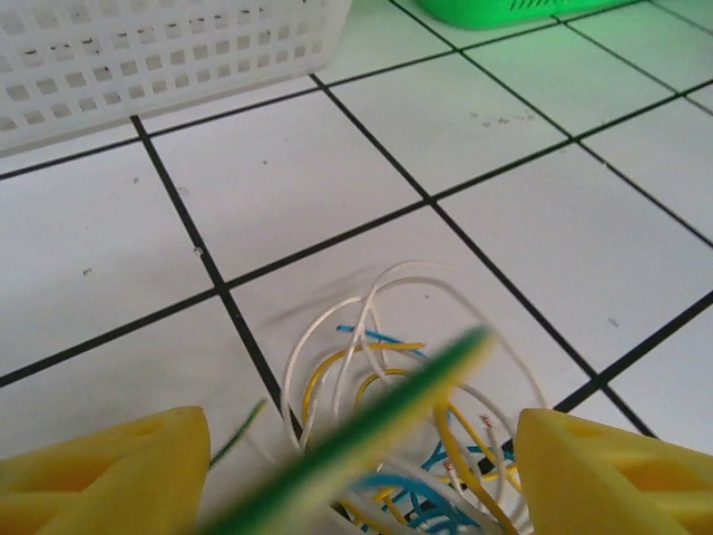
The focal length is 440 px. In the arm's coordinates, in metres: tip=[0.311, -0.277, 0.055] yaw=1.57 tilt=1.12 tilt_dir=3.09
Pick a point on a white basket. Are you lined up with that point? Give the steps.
White basket: pixel (85, 64)
Going straight down, the gripper lands at: (347, 474)
Gap right in the picture ≈ -0.109 m
Gap up in the picture ≈ 0.141 m
Picture right, in the arm's axes = (cos(yaw), sin(yaw)) = (cos(1.57), sin(1.57)) = (0.001, 1.000)
Picture up, in the arm's axes = (-sin(yaw), cos(yaw)) = (-1.000, 0.001)
Move = gap right × picture right + gap up × picture up = -0.109 × (0.001, 1.000) + 0.141 × (-1.000, 0.001) = (-0.141, -0.109) m
New position = tip + move = (0.311, -0.277) + (-0.141, -0.109) = (0.170, -0.386) m
Length of the move = √((-0.141)² + (-0.109)²) = 0.178 m
Lined up (within 0.02 m)? 0.178 ≥ 0.02, so no
